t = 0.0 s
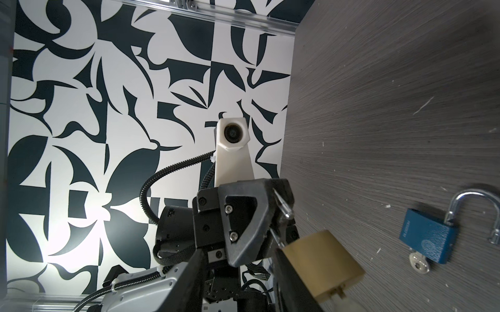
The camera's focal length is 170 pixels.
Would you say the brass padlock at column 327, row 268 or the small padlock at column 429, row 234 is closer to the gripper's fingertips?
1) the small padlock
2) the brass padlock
2)
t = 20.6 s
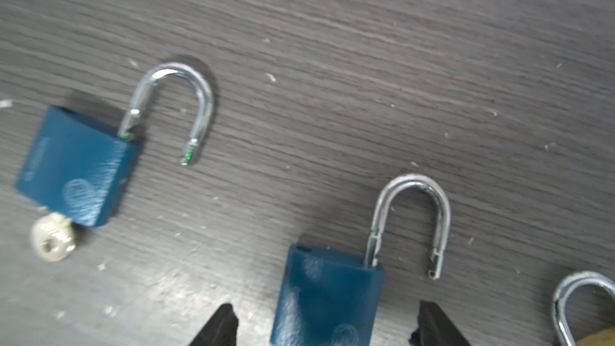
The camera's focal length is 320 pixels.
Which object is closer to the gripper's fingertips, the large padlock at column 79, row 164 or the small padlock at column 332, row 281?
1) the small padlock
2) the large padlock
1)
